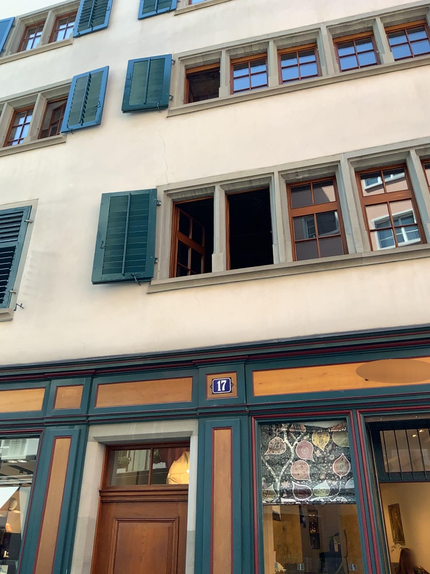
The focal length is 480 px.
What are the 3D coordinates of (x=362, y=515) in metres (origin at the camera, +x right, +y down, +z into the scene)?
(1.22, 1.92, 3.99)

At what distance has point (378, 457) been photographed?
4.20m

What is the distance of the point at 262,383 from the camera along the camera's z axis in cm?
473

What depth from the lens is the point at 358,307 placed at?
4805 mm

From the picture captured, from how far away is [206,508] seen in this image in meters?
4.35

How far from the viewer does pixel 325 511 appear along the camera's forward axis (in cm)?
424

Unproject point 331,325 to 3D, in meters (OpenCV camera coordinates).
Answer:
(1.17, 0.40, 4.84)

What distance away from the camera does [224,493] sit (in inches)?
171

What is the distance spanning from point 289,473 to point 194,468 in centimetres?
89

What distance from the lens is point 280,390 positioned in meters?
4.65

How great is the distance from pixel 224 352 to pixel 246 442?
895 mm

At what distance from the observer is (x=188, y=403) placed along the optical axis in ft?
15.9

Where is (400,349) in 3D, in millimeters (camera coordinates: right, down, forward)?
(1718, 596, 4449)

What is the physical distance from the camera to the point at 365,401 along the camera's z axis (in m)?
4.39
